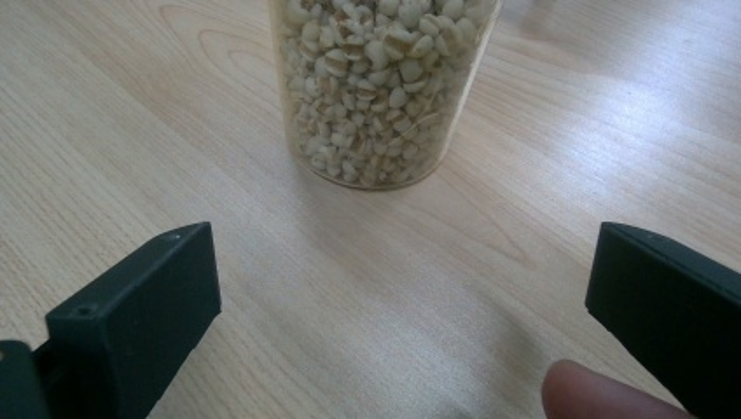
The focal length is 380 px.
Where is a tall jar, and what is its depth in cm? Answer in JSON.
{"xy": [376, 58], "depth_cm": 10.2}
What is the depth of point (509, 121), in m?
0.176
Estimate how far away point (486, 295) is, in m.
0.127
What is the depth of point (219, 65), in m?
0.182
